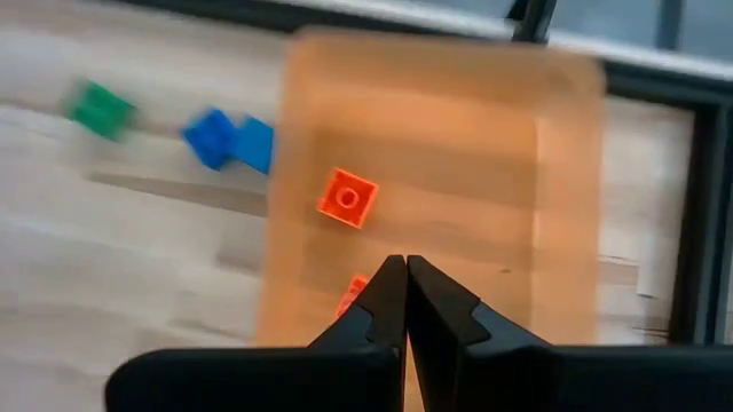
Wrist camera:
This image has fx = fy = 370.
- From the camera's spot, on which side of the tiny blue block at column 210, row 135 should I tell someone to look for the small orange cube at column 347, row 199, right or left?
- Right.
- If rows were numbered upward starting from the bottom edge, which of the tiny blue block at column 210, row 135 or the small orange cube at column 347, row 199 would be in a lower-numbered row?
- The small orange cube.
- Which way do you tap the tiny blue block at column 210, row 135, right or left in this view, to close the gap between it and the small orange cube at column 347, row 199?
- Right.
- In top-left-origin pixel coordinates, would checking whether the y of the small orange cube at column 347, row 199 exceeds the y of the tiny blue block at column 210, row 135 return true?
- Yes.
